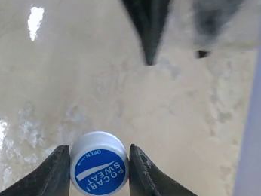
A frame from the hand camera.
nearer to lens (the spot at pixel <207, 189> / the blue cap at <99, 174>): The blue cap at <99, 174>.
far object the spot at pixel <93, 32> vs the spot at pixel <182, 120>: The spot at pixel <182, 120>.
the spot at pixel <216, 130> or the spot at pixel <33, 35> in front: The spot at pixel <33, 35>.
true distance the blue cap at <99, 174> to the spot at pixel <216, 130>: 23.2 inches.
